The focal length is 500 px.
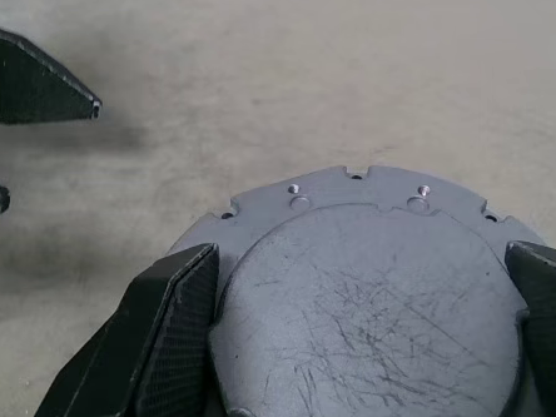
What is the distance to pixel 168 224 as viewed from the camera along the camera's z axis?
13.5 centimetres

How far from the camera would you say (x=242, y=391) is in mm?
82

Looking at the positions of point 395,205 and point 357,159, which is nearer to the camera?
point 395,205

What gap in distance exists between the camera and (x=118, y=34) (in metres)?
0.20

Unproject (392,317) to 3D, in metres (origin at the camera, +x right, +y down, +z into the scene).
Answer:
(0.021, 0.020, 0.090)

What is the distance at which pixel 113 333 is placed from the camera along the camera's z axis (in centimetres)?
6.7

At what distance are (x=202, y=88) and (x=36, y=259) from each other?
0.08 meters

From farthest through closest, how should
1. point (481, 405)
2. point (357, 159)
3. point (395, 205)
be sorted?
point (357, 159)
point (395, 205)
point (481, 405)

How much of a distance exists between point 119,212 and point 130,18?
4.11 inches

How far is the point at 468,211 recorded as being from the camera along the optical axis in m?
0.11

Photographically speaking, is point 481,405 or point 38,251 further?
point 38,251

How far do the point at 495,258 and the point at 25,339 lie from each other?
104 millimetres

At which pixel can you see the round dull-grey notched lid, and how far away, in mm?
(366, 338), 87 mm

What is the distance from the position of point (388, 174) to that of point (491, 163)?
1.87 inches

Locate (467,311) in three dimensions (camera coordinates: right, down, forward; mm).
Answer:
(35, 19, 90)

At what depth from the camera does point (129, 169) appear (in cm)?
14.8

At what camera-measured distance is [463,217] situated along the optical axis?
10.8 cm

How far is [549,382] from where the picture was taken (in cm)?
8.1
